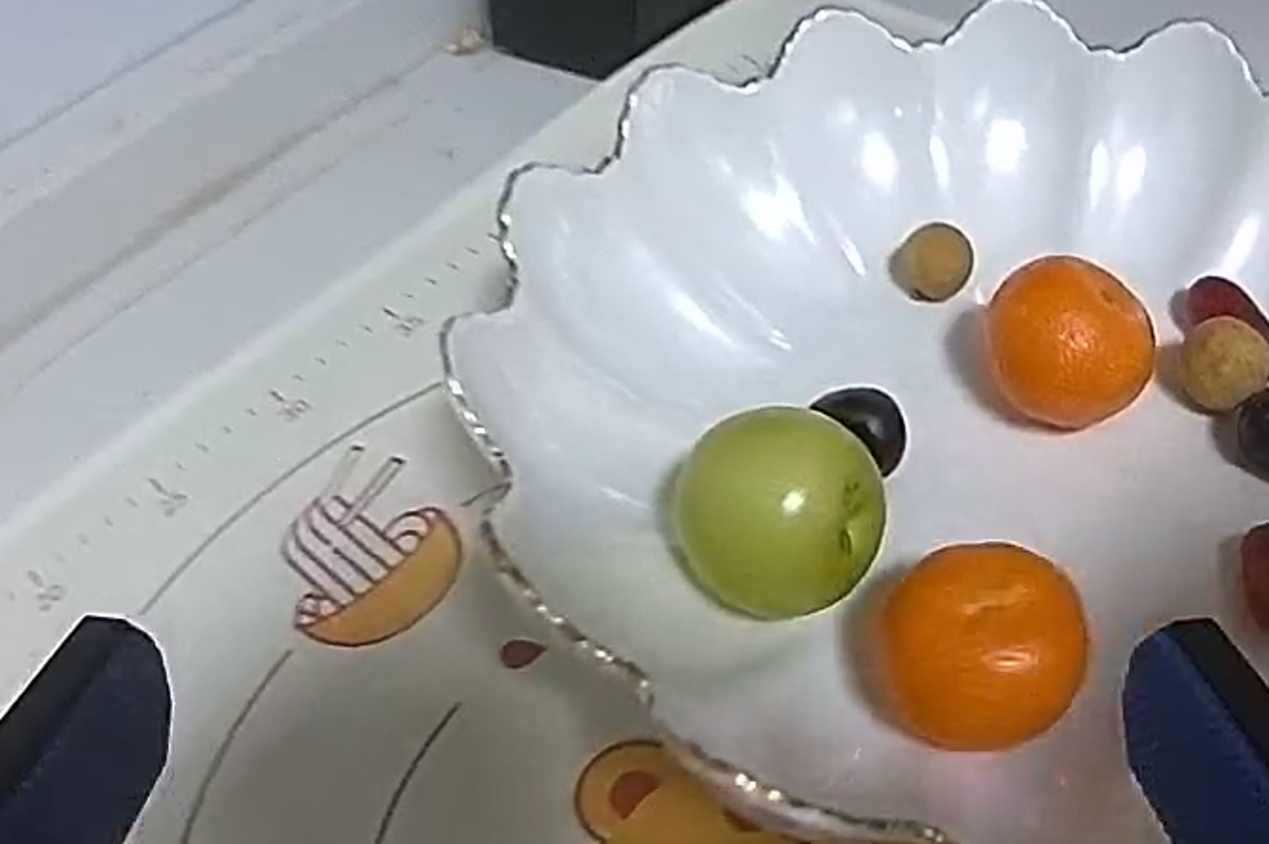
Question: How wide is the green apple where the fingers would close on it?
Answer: 4.9 centimeters

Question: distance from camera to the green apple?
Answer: 24.6 centimeters

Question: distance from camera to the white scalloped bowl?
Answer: 34.1 centimeters

